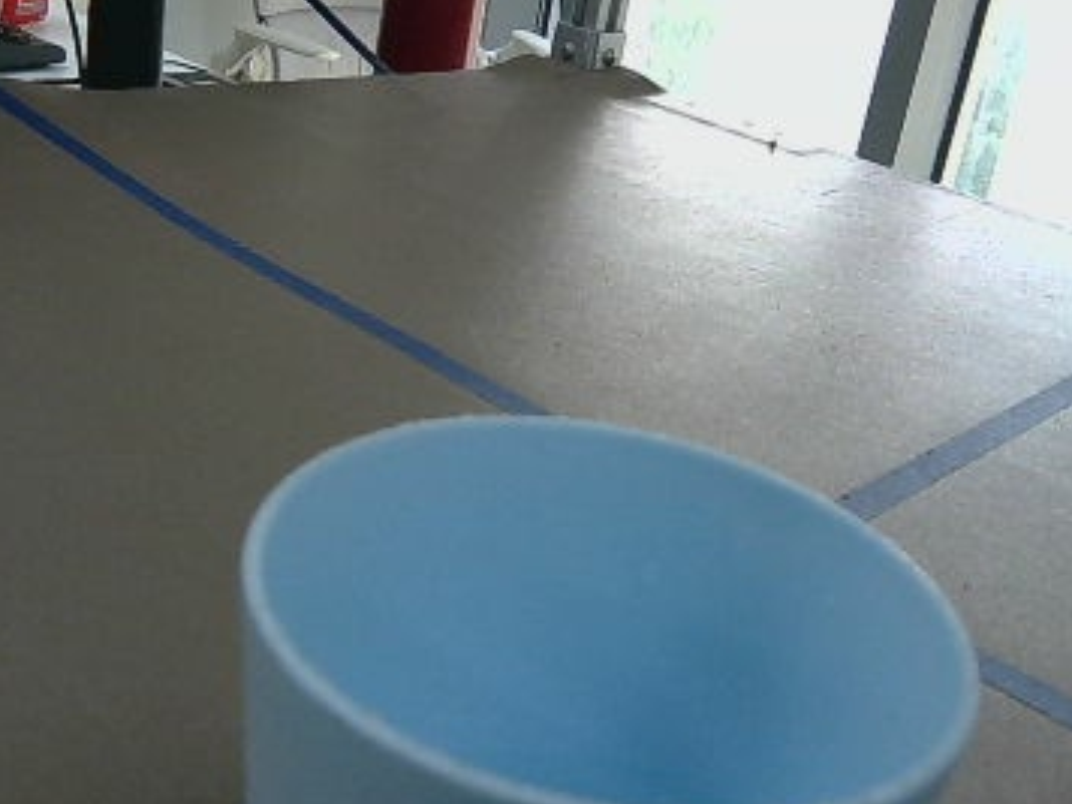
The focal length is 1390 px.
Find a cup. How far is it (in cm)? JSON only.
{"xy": [600, 697], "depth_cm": 19.1}
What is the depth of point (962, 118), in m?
2.24
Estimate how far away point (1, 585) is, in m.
0.27
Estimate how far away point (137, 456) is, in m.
0.33
